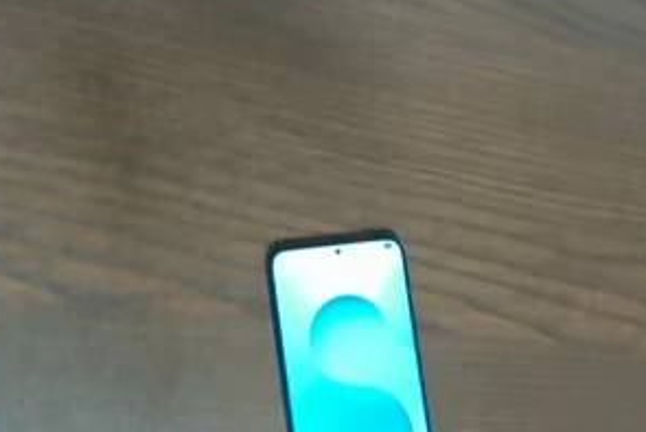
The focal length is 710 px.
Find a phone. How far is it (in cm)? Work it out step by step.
Pixel: (338, 275)
Edge pixels: (285, 405), (424, 385)
Apparent size = √((424 - 285)² + (405 - 385)²) = 140 px
Physical size ≈ 7.5 cm
Distance from the camera = focal length · physical size / apparent size = 710 · 7.5 / 140 = 38.0 cm
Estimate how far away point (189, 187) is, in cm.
35.9
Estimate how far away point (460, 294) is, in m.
0.401
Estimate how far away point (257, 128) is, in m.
0.376
